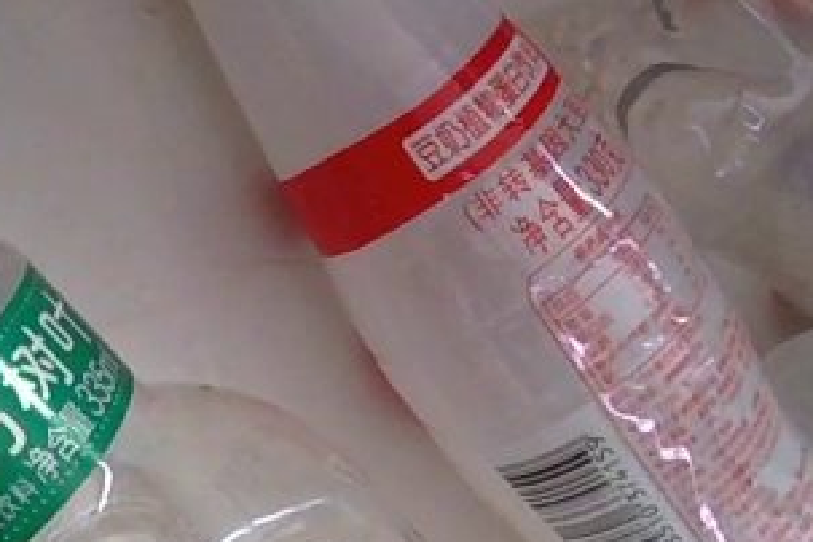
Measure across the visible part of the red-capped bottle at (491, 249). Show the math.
Real size ≈ 5.1 cm
Edges: (364, 342), (627, 151)
Size in pixels = √((627 − 364)² + (342 − 151)²) = 325 px
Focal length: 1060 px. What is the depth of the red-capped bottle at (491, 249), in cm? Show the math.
Distance = focal length × real size / size in pixels = 1060 × 5.1 / 325 = 16.6 cm
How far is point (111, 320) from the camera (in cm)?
16.8
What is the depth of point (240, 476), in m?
0.123
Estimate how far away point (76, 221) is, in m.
0.164
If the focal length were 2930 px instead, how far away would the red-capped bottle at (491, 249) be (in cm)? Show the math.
Distance = focal length × real size / size in pixels = 2930 × 5.1 / 325 = 46.0 cm
